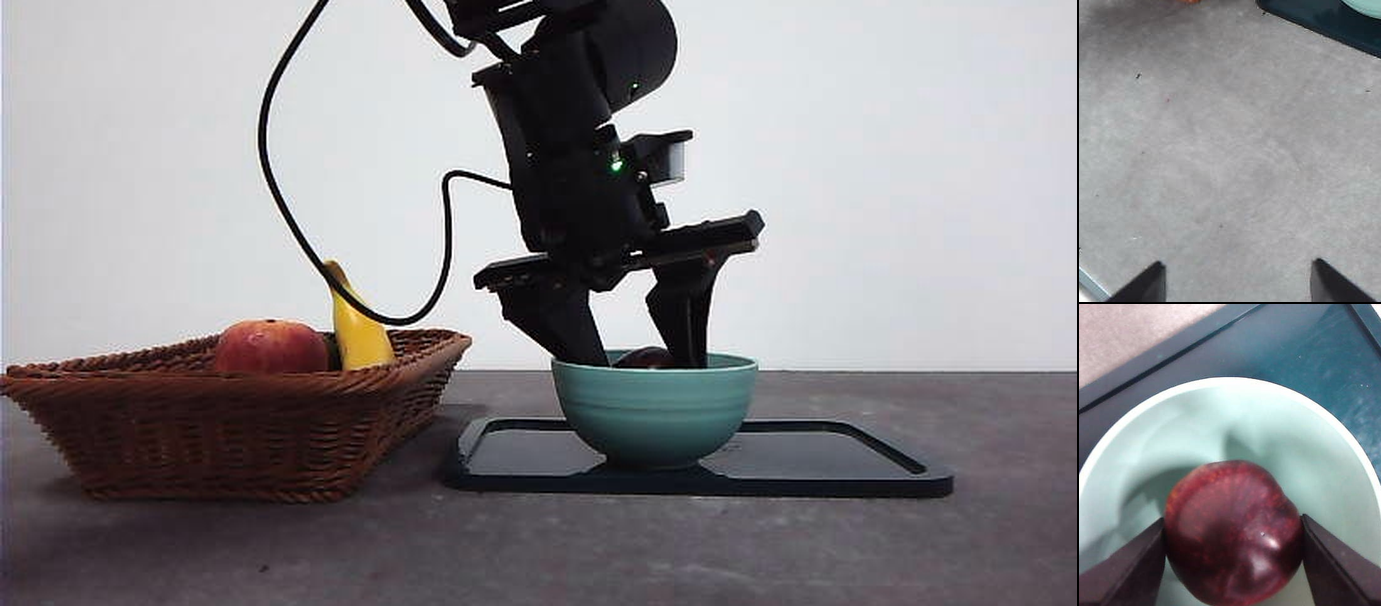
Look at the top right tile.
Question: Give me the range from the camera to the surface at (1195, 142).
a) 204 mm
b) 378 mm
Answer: b

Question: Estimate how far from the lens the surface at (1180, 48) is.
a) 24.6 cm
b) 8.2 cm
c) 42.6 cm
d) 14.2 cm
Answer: c

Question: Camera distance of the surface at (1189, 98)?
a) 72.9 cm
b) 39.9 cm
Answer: b

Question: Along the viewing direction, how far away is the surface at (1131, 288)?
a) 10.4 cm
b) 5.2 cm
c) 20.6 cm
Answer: a

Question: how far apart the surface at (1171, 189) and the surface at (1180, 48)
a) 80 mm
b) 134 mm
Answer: b

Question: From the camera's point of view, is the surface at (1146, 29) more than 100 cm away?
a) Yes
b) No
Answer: b

